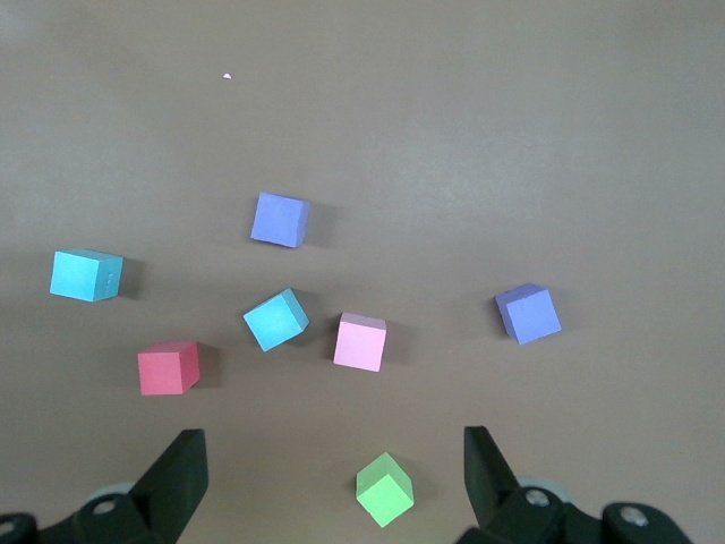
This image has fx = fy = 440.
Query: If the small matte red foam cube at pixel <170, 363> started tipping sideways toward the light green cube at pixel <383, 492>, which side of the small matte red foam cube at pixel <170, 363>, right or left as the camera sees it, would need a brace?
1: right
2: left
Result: 1
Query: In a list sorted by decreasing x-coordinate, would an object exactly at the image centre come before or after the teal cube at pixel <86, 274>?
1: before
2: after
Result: 1
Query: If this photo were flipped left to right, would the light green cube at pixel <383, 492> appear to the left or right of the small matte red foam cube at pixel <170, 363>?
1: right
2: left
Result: 2
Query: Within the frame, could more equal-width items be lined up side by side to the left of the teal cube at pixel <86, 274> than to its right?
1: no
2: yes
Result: 1
